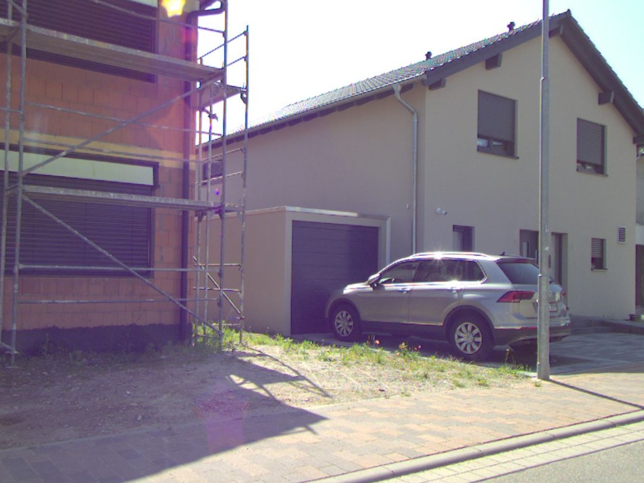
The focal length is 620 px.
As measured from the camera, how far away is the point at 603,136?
1933 cm

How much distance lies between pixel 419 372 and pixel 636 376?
300 centimetres

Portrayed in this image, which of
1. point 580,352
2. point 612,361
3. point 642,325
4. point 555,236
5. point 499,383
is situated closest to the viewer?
point 499,383

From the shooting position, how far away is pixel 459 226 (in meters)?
15.3

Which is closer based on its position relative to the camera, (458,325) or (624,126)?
(458,325)

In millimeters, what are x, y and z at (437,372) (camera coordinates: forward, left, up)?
(8077, -1528, -1592)

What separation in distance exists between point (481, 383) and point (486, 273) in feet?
9.21

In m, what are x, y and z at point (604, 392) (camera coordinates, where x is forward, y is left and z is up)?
(7.49, -3.23, -1.64)

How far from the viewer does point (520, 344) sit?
11.2 metres

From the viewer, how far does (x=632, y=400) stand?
7.23m

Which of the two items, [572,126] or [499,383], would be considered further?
[572,126]

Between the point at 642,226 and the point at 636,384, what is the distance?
20168 millimetres

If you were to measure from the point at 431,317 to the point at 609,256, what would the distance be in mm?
11401

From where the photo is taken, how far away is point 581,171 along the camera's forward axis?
60.7 ft

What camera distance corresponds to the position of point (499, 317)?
32.1ft

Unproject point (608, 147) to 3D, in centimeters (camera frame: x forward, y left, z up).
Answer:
(1954, -844, 259)

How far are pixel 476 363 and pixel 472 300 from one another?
58.7 inches

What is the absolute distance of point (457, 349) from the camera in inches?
401

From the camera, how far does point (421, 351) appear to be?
1046 cm

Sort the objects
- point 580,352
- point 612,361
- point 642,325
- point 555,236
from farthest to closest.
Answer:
point 555,236 → point 642,325 → point 580,352 → point 612,361

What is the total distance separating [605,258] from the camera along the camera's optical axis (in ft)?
63.4

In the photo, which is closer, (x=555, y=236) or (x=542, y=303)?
(x=542, y=303)

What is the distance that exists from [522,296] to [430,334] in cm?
149
